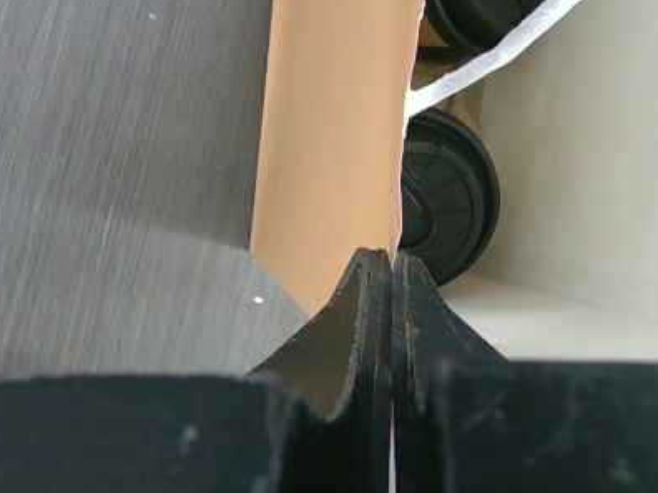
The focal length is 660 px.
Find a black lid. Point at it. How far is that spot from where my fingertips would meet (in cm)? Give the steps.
Where the fingertips would meet: at (388, 262), depth ≈ 14.9 cm
Black lid: at (447, 170), depth ≈ 27.6 cm
Ahead = object depth - fingertip depth = 27.6 - 14.9 = 12.7 cm
Right of the fingertips ≈ 2.2 cm
Down from the fingertips ≈ -2.4 cm
Distance = sqrt(ahead^2 + right^2 + down^2) = sqrt(12.7^2 + 2.2^2 + (-2.4)^2) = 13.1 cm
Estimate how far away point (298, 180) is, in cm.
26.4
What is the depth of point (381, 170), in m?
0.158
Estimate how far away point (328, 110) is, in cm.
22.6
